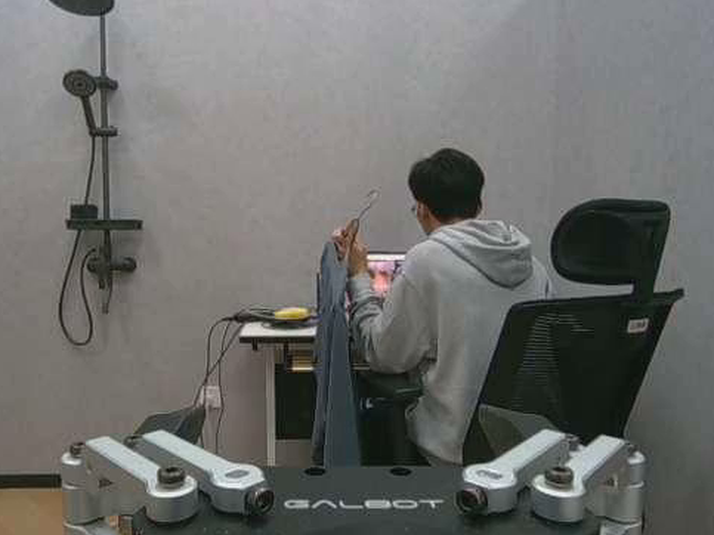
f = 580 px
Question: Camera distance of the spot at pixel (379, 62) in m?
Answer: Around 2.37m

Question: From the camera, how far is the spot at pixel (147, 28) in m?
Answer: Around 2.26m

Question: Guess how far the spot at pixel (56, 148) is from the lens. Use m.
Answer: Around 2.25m

